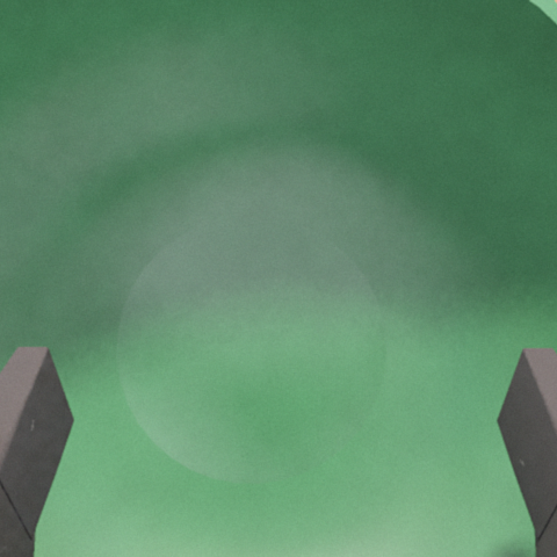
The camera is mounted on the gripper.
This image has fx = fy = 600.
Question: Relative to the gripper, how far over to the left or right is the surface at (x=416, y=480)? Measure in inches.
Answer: right 1.4 inches

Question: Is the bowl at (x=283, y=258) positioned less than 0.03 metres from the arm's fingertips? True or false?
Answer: false

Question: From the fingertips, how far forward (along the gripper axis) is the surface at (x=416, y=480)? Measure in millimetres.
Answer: ~16 millimetres

